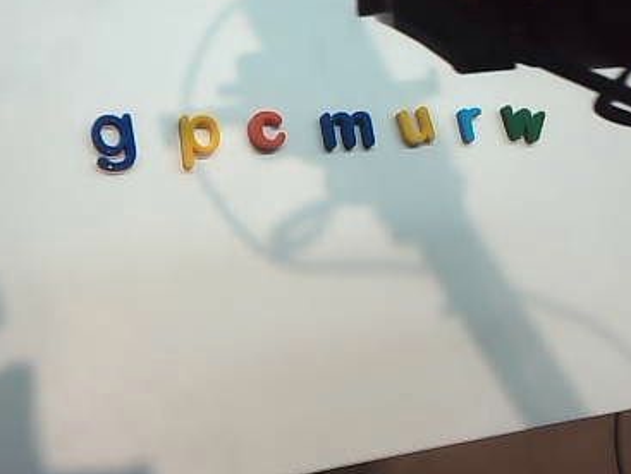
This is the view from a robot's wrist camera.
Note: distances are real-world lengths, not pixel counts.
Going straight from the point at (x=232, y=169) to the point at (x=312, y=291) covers 8.6 cm.
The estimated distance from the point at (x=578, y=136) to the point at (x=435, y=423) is 23.1 cm.
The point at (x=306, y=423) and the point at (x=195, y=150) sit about 16.9 cm from each other.
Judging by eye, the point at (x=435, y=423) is 47.5 cm from the camera.
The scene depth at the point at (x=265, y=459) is 43.6 cm.
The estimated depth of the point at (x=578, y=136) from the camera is 55.7 cm.
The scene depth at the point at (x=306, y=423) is 44.7 cm.
